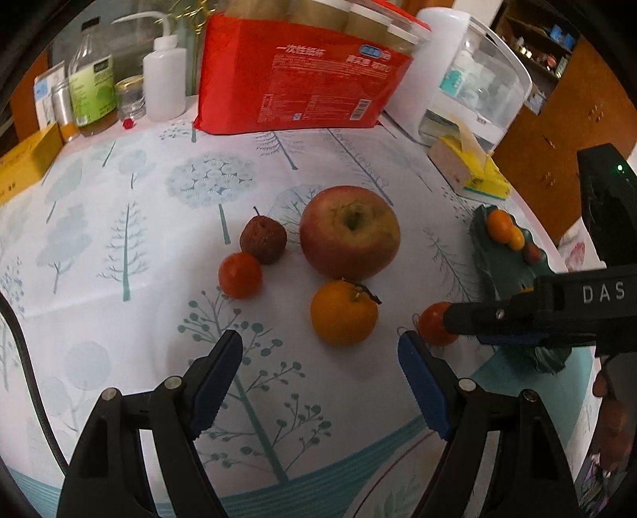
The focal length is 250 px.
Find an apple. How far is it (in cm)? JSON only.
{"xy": [348, 229], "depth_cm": 13.7}
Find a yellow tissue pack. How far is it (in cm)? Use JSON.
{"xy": [472, 180], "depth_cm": 28.1}
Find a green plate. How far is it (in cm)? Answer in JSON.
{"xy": [505, 274], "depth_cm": 23.6}
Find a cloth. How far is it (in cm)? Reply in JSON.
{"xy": [114, 249], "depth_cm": 14.1}
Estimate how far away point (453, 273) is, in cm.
21.7
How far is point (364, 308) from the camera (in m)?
0.133
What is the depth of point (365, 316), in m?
0.133
